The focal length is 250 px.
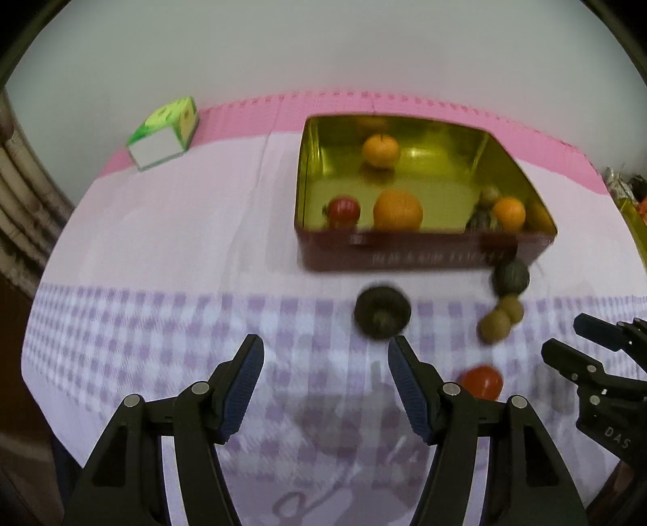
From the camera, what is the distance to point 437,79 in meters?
0.321

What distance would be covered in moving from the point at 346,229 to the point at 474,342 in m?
0.129

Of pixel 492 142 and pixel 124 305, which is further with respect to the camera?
pixel 492 142

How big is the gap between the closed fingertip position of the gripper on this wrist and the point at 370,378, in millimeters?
53

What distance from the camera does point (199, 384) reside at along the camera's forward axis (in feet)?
0.247

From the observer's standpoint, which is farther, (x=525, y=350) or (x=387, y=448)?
(x=525, y=350)

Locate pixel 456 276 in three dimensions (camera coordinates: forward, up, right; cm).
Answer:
(19.1, 0.0, 11.0)

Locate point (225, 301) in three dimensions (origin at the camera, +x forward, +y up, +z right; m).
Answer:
(0.188, -0.020, -0.081)

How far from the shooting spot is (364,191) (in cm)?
24.0

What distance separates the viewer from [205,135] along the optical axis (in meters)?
0.333

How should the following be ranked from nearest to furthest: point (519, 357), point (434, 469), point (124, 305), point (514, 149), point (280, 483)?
point (434, 469) → point (280, 483) → point (519, 357) → point (124, 305) → point (514, 149)

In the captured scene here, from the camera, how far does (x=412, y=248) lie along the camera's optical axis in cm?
16.7

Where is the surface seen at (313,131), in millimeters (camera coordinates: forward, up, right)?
(250, 165, -14)

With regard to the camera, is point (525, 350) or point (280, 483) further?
point (525, 350)

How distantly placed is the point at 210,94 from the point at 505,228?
543mm

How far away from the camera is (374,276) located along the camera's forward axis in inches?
7.63

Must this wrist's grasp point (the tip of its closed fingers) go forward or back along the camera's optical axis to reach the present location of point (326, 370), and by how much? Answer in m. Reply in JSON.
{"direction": "forward", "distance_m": 0.030}

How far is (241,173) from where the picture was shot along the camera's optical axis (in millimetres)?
266

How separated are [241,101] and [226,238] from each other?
357 millimetres

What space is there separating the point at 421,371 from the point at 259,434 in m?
0.121

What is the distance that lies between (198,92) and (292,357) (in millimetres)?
524

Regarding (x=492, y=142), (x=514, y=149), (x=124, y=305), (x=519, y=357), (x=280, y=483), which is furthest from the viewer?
(x=514, y=149)

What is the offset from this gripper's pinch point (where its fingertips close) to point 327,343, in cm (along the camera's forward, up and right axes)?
(4.0, -1.2, 0.1)

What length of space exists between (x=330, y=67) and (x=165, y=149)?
31.5 centimetres

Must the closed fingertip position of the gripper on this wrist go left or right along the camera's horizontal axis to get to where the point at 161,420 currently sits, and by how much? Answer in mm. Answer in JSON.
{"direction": "left", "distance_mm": 56}

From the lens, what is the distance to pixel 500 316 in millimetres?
151

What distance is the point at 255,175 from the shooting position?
0.857ft
